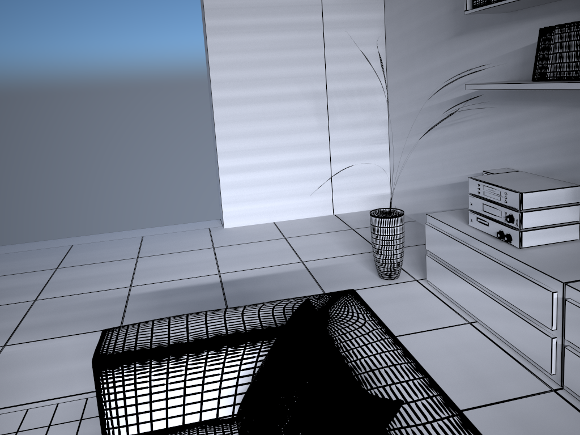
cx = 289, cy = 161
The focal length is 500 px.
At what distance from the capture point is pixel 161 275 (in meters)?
3.57

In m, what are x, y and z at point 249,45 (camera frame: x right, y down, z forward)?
(-0.36, -1.04, 4.46)

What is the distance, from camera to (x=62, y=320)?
2.95m

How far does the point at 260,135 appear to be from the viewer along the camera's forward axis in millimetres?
4590

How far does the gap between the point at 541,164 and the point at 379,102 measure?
2.13m

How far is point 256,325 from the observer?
62.0 inches

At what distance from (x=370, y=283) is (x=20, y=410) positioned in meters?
1.99

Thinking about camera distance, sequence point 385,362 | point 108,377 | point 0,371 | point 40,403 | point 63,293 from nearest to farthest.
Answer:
1. point 385,362
2. point 108,377
3. point 40,403
4. point 0,371
5. point 63,293

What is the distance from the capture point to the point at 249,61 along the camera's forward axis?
14.7ft

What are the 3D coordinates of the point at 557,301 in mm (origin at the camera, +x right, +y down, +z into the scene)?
(1078, 562, 2011)

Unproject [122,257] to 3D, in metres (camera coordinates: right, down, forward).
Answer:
(-1.35, 0.77, 4.02)

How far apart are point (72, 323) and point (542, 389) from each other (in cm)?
245

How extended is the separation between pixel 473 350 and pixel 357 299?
0.98 meters

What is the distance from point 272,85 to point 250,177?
0.87 metres

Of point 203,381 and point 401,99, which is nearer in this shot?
point 203,381

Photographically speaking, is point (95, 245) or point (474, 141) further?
point (95, 245)

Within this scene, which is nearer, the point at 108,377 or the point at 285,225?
the point at 108,377

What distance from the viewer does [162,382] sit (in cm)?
148

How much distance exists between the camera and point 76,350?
2593 millimetres

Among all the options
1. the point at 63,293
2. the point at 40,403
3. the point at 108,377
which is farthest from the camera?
the point at 63,293

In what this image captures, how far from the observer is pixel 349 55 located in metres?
4.67

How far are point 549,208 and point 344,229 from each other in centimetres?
219

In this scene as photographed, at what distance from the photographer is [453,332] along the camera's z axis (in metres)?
2.53
